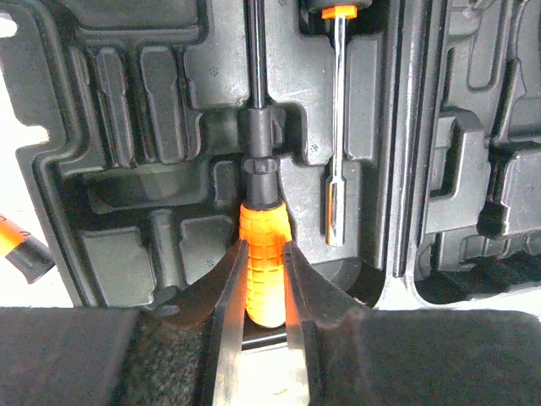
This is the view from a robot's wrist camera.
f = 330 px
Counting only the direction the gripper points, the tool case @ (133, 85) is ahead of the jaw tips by 2.9 cm.
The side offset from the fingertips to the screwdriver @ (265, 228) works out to 0.1 cm right.
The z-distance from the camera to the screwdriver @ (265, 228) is 13.7 cm.
